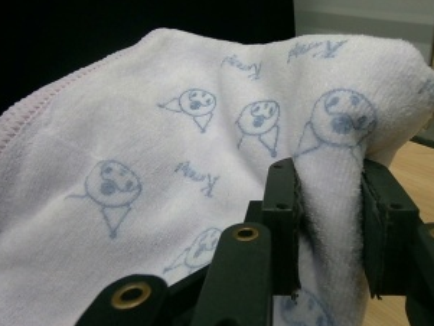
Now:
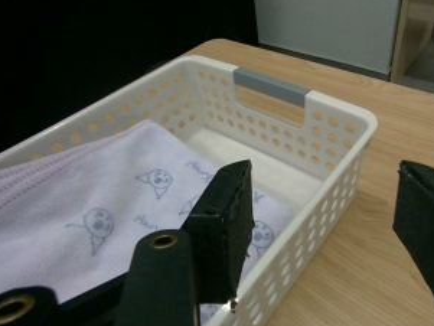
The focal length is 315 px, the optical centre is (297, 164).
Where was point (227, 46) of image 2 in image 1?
hidden
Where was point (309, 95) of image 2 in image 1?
hidden
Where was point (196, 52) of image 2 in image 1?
hidden
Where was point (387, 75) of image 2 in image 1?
hidden
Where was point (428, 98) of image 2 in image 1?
out of view
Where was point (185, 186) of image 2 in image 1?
hidden
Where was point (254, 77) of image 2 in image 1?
hidden
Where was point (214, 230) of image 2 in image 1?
on the gripper
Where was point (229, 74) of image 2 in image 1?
hidden
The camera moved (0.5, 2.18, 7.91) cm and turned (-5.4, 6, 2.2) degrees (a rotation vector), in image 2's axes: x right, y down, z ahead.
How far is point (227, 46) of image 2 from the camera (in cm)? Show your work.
In image 1: hidden, so can't triangulate
Depth by eye ≈ 51.4 cm
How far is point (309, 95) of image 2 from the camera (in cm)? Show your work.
In image 1: hidden, so can't triangulate
Depth by eye ≈ 24.9 cm
